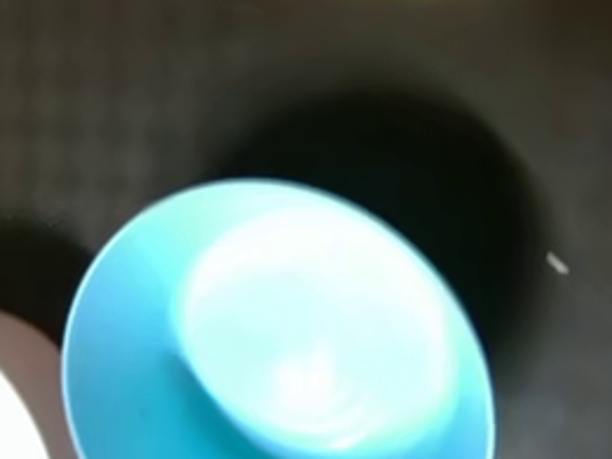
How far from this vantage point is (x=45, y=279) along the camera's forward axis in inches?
10.55

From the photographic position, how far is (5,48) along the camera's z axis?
26.0 centimetres

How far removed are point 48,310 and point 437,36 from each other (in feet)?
0.531

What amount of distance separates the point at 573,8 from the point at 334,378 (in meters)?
0.123

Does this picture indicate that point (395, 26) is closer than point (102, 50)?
Yes

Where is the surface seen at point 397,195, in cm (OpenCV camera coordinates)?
(2.6, -1.0, 22.8)

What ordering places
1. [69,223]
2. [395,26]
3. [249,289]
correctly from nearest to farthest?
1. [395,26]
2. [249,289]
3. [69,223]

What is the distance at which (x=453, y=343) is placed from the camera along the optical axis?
0.207 meters

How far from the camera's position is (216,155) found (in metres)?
0.242

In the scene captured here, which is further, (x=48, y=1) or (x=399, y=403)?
(x=48, y=1)

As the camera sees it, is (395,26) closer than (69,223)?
Yes

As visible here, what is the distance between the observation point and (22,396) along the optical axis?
0.223m

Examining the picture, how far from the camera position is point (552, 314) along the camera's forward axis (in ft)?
0.720

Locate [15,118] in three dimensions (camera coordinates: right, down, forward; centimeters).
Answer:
(-10.3, -4.0, 26.3)

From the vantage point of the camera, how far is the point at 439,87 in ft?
0.723

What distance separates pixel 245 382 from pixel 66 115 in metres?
0.109

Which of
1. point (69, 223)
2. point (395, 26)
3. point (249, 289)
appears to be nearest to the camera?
point (395, 26)

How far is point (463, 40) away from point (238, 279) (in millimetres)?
96

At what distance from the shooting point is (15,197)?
0.267 m

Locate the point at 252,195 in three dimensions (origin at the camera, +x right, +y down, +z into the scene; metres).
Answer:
(-0.015, -0.009, 0.201)

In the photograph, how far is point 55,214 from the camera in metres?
0.263

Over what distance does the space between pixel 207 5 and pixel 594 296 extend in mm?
140
